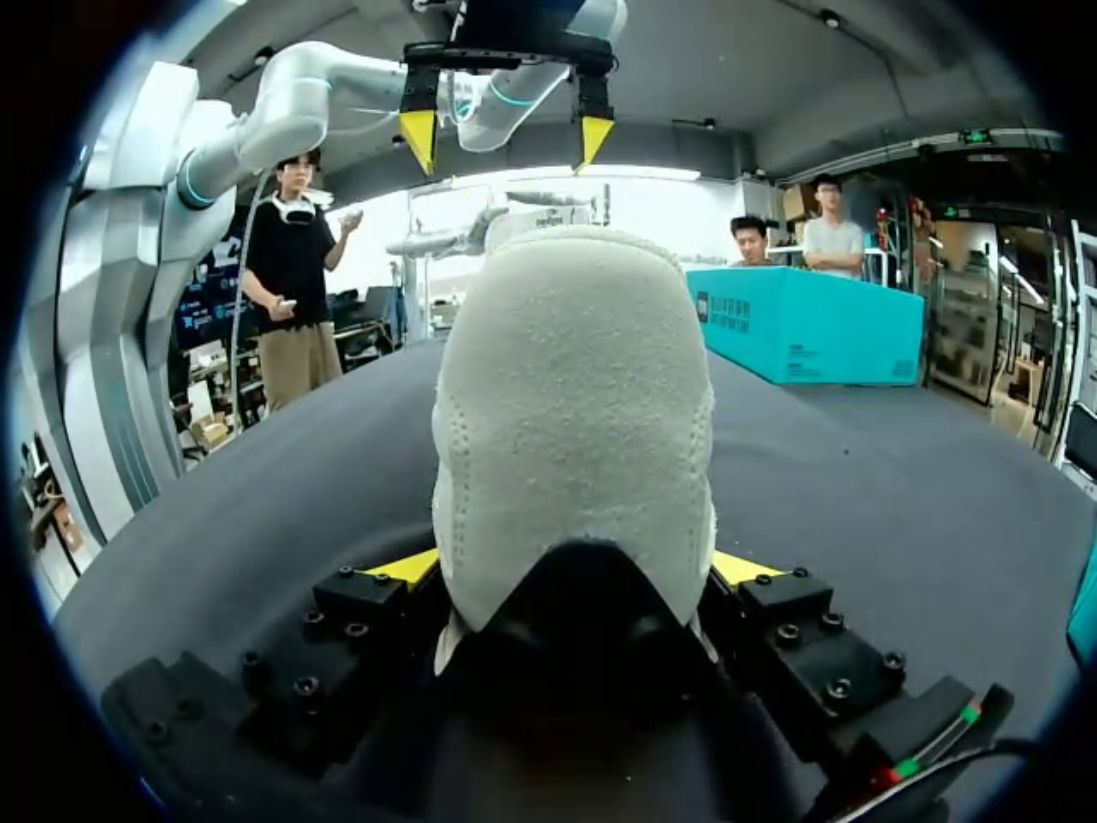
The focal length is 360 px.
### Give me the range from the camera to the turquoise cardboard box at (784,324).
35.0 centimetres

